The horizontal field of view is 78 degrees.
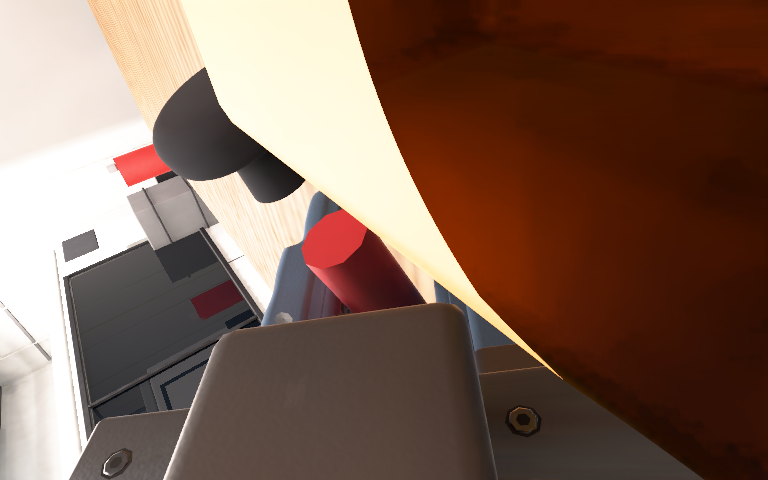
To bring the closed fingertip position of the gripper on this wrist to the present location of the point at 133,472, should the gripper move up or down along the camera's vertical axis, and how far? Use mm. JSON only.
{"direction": "down", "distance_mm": 43}

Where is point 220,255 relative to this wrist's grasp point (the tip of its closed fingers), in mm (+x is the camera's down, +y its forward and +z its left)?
(198, 5652, 2004)

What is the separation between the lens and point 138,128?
322.18 inches

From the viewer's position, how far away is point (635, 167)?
0.107 feet

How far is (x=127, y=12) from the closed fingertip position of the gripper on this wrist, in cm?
89.3

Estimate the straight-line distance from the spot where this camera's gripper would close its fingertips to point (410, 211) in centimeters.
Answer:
13.7

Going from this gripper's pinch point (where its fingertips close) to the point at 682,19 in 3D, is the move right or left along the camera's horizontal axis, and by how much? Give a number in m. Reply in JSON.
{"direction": "right", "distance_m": 0.024}

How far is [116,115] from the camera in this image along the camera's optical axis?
1.720 metres

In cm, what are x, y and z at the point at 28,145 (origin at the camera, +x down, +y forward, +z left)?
(-32.1, 161.3, 120.8)

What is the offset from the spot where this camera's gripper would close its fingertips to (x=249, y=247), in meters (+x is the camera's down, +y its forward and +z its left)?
(0.022, 0.704, 0.247)

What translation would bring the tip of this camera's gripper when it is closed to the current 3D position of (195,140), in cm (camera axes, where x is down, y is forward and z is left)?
(-0.5, -9.1, 2.9)

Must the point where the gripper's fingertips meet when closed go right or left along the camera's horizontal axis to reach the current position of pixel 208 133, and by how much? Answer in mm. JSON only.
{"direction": "left", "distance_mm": 27}

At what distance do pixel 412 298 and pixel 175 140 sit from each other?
6.5 centimetres

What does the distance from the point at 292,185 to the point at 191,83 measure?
0.023 meters

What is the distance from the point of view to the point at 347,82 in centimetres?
2.1

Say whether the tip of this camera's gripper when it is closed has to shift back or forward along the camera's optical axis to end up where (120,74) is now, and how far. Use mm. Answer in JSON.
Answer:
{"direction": "forward", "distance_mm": 1514}

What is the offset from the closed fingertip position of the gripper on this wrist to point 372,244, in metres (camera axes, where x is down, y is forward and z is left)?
(0.009, -0.059, 0.005)

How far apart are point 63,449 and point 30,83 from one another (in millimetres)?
3690

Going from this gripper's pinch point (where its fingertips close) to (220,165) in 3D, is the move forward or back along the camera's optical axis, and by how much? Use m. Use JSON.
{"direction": "back", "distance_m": 0.089}

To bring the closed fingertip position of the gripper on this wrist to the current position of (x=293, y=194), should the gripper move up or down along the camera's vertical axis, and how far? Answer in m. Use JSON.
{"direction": "up", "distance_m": 0.034}
